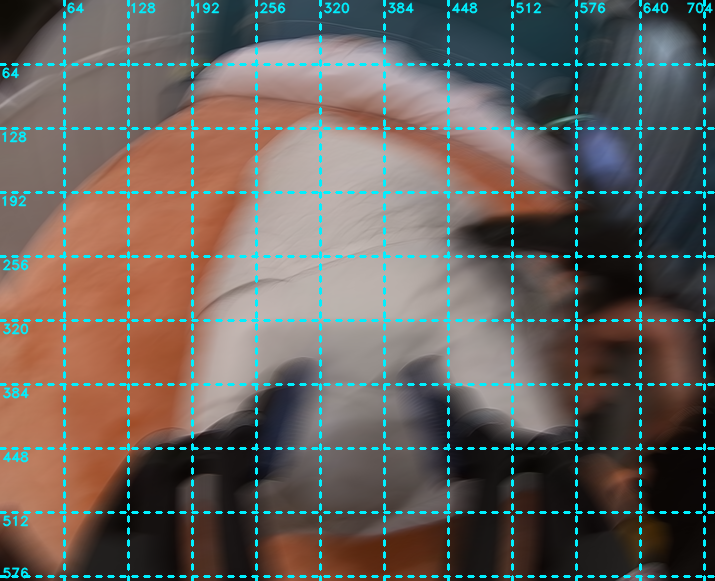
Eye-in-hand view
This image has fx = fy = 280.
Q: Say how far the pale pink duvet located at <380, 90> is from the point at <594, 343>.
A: 78.8 centimetres
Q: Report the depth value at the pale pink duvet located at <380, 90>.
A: 61.1 centimetres
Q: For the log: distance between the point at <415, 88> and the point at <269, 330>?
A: 81.4 centimetres
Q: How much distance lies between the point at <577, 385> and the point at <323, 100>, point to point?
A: 84.8 centimetres
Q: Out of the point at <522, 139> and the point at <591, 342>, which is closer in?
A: the point at <591, 342>
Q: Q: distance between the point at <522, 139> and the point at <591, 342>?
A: 84.6 centimetres
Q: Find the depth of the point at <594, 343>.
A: 13.1 centimetres
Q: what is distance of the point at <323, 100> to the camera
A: 64.1 centimetres
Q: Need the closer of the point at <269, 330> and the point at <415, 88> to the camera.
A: the point at <269, 330>
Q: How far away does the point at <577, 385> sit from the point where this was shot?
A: 14.2 centimetres
